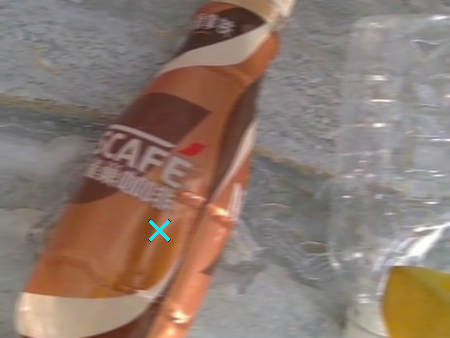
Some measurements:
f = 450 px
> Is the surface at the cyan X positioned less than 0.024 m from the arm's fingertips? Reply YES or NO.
NO
